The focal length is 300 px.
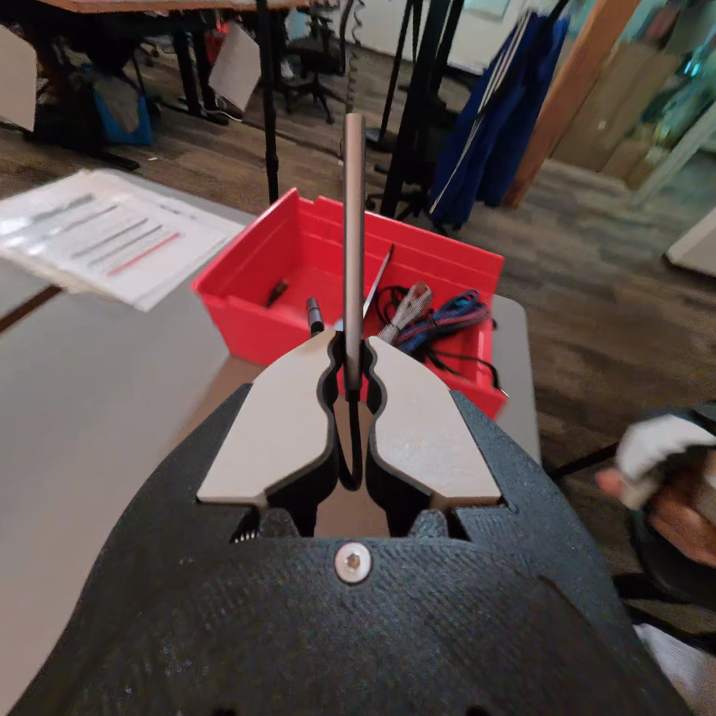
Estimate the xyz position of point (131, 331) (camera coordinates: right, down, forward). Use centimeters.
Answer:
(-25.5, -3.0, 33.9)

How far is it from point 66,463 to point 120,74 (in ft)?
9.530

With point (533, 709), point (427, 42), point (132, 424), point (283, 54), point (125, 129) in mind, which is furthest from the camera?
point (283, 54)

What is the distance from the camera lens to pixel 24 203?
1.410 ft

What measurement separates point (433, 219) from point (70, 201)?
140.4 centimetres

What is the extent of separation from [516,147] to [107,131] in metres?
2.433

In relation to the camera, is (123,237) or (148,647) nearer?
(148,647)

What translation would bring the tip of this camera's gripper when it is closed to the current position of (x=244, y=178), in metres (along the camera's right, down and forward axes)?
(-0.760, -1.195, 1.877)

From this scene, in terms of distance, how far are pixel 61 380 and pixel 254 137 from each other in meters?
2.853

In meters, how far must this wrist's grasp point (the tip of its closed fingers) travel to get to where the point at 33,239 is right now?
0.510

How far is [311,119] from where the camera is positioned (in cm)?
286.8

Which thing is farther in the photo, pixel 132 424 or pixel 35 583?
pixel 132 424

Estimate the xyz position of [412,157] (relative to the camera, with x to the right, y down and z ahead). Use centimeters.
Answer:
(26.9, -99.7, 149.2)

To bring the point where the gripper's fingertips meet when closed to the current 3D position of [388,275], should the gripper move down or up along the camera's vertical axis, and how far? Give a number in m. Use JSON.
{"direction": "up", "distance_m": 0.106}

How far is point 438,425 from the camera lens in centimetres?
8.0

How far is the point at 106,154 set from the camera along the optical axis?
5.921ft

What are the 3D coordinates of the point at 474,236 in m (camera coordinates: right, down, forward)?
(0.804, -0.837, 2.072)

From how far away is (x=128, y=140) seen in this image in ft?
6.430

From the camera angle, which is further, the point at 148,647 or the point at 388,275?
the point at 388,275

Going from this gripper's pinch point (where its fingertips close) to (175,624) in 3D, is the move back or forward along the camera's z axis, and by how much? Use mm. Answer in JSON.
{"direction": "back", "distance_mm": 100}

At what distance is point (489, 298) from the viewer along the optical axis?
0.400 m

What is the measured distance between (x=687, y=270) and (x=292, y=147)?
322.1cm

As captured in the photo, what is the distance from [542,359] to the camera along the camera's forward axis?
1467 mm

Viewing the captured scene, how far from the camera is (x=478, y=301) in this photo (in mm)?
381

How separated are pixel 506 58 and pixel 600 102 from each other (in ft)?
9.605

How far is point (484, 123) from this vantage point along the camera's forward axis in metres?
1.260

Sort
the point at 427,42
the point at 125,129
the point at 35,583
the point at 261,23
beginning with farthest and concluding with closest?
the point at 125,129 → the point at 427,42 → the point at 261,23 → the point at 35,583
